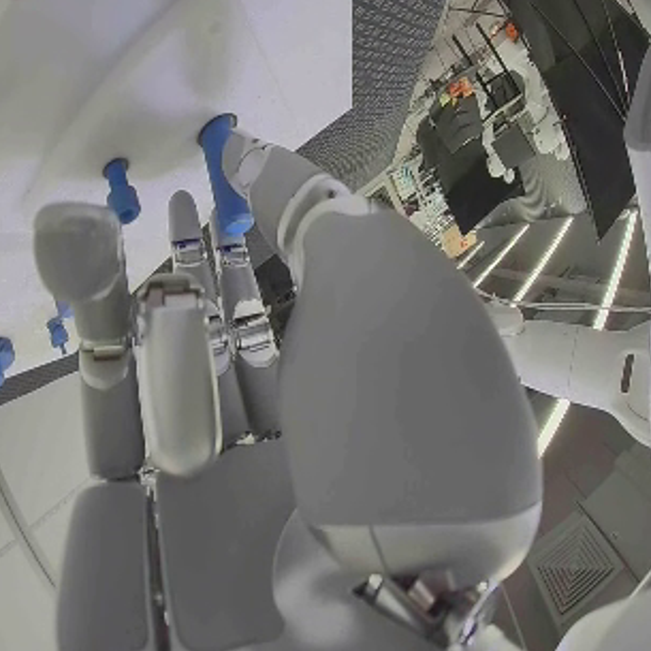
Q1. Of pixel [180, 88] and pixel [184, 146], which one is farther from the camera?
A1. pixel [184, 146]

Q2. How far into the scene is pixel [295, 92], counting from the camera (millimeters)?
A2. 135

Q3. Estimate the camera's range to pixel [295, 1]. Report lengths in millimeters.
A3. 78

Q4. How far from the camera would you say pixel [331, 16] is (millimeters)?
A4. 97

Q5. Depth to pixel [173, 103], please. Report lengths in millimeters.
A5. 86

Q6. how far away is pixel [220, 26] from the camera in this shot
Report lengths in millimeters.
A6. 70

